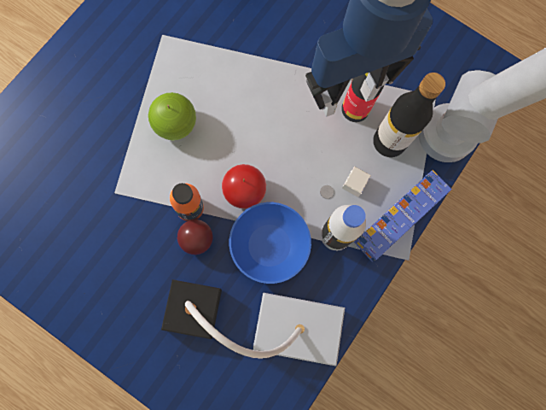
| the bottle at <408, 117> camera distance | 776 mm. |
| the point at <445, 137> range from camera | 883 mm. |
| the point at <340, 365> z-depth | 1448 mm. |
